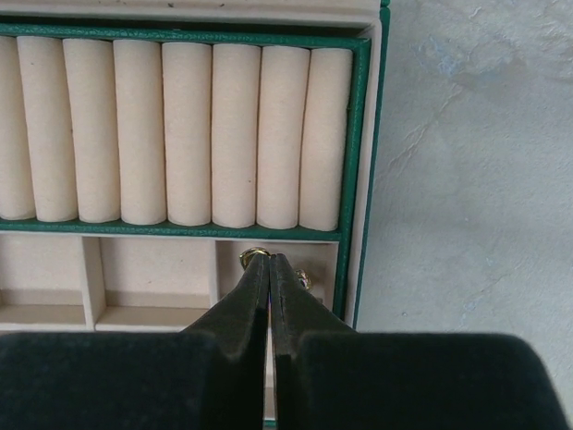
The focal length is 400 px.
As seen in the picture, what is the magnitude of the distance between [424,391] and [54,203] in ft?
0.478

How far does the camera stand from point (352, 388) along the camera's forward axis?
31 mm

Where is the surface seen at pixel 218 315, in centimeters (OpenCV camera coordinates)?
(-1.5, 2.2, 8.7)

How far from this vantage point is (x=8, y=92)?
0.131 meters

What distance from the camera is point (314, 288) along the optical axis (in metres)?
0.170

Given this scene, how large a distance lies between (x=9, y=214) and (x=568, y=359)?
293mm

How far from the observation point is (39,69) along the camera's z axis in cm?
12.9

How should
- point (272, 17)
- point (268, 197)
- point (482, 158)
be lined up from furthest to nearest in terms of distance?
point (482, 158), point (268, 197), point (272, 17)

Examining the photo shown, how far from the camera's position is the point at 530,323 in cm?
22.7

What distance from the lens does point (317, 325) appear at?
3.23 inches

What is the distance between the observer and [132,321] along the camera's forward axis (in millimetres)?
162

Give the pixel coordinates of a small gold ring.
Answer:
(250,256)

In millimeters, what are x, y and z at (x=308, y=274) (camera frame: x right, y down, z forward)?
(9, 25, 167)

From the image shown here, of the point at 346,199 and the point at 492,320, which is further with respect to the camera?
the point at 492,320

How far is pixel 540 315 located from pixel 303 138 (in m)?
0.180

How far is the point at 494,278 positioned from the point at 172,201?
175 millimetres

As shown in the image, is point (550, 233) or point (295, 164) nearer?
point (295, 164)

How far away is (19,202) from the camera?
0.141 meters
